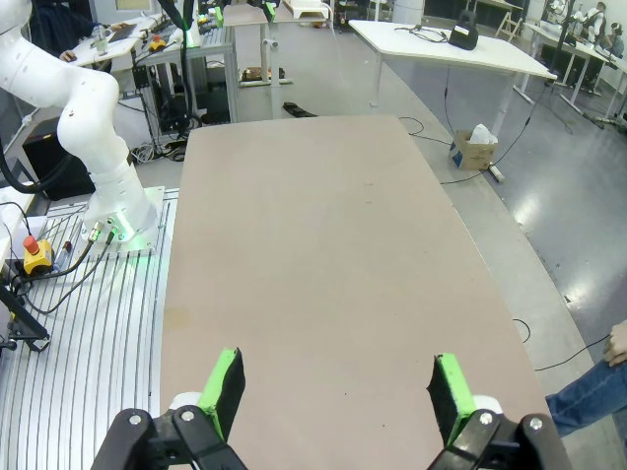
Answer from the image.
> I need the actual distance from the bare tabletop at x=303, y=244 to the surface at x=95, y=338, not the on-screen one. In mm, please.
502 mm
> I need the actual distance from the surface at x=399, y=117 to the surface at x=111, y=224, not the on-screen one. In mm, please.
2494 mm
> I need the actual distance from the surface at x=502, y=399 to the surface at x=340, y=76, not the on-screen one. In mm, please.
3400 mm
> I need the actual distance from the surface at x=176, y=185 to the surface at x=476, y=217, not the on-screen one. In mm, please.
1863 mm
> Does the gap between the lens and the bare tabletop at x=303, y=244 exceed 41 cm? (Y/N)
Y
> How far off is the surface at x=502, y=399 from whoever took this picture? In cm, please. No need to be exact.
45 cm
